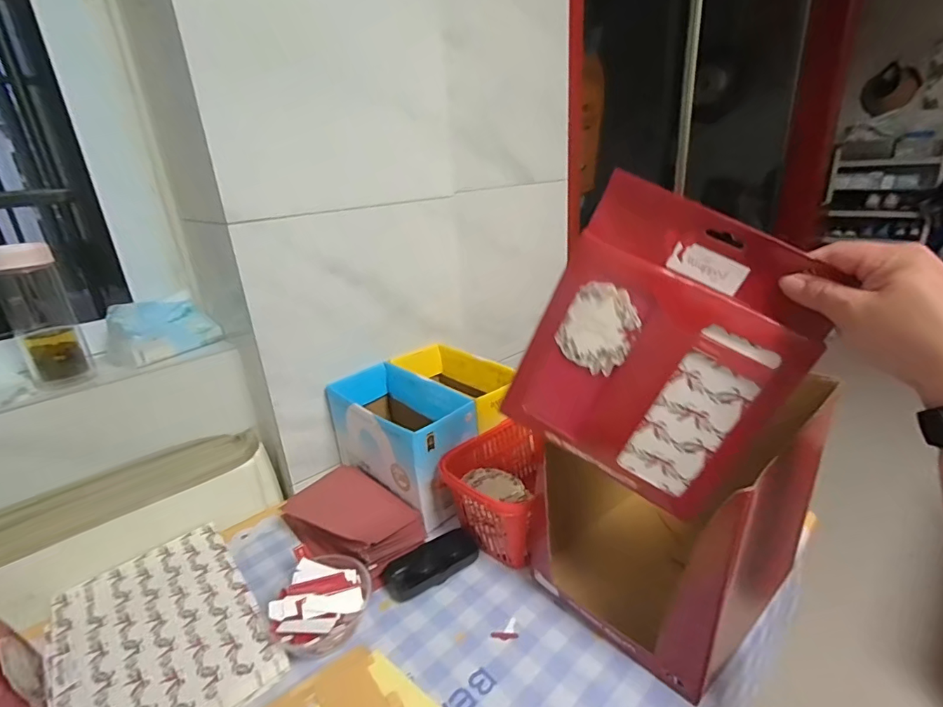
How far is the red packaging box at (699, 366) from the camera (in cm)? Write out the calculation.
Edge pixels: (742, 222), (607, 474)
Physical size ≈ 23.5 cm
Apparent size = √((742 − 607)² + (474 − 222)²) = 286 px
Focal length ≈ 470 px
Depth = focal length × physical size / apparent size = 470 × 23.5 / 286 = 38.6 cm
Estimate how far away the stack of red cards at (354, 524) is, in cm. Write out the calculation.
Edge pixels: (304, 488), (399, 556)
Physical size ≈ 15.8 cm
Apparent size = √((399 − 304)² + (556 − 488)²) = 117 px
Depth = focal length × physical size / apparent size = 470 × 15.8 / 117 = 63.5 cm
